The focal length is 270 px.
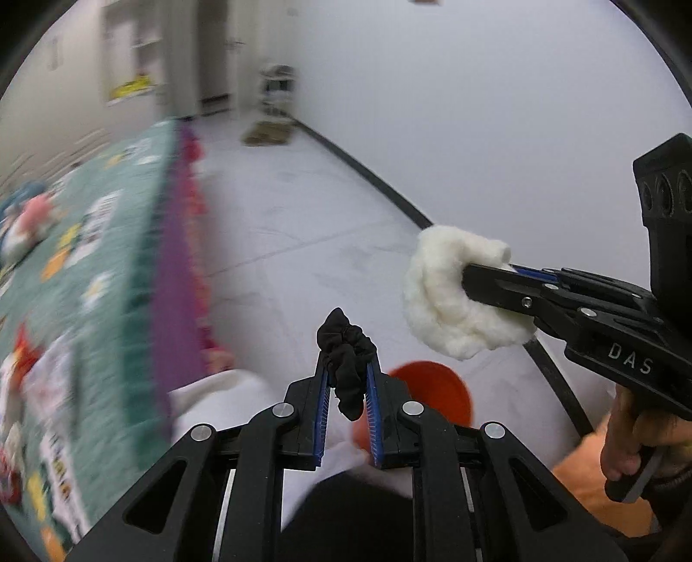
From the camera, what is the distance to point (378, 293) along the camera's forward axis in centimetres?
100.4

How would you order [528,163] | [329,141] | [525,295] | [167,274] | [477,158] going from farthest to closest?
1. [329,141]
2. [477,158]
3. [528,163]
4. [167,274]
5. [525,295]

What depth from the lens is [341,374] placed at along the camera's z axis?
0.098m

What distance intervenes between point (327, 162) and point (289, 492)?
1870 mm

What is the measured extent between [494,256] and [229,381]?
0.335 m

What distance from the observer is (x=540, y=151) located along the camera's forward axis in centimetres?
59.5

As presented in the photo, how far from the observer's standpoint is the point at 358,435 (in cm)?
58.3

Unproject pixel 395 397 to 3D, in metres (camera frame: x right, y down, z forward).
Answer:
(0.017, 0.034, 0.085)

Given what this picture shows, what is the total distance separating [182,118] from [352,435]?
3931 mm

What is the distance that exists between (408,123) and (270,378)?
1.242 m

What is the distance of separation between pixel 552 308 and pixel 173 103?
13.037ft

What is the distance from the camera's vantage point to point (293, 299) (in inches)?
37.14

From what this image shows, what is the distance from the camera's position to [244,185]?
55.80 inches

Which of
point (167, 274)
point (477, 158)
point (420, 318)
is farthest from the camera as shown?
point (477, 158)

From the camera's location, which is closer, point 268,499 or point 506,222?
point 268,499

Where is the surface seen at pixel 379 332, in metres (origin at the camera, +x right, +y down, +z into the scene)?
(0.116, 0.119, 0.900)

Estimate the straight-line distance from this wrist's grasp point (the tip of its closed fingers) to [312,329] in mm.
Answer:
760

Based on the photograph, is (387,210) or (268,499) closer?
(268,499)

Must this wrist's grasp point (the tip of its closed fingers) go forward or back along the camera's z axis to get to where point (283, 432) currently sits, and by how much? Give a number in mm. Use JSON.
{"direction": "back", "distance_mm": 61}

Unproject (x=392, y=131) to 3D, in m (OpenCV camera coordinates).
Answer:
(0.245, -0.865, 1.178)

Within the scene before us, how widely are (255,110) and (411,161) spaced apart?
8.929 feet

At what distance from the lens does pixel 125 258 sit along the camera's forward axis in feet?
0.997

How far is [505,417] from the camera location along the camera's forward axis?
737 mm

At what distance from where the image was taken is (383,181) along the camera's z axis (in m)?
1.408

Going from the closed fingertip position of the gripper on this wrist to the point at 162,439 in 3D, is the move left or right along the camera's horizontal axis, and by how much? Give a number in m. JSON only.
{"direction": "left", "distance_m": 0.175}

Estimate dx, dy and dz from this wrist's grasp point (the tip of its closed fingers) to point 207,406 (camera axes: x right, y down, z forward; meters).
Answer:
(-0.158, 0.091, 0.128)

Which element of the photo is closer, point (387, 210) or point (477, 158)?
point (477, 158)
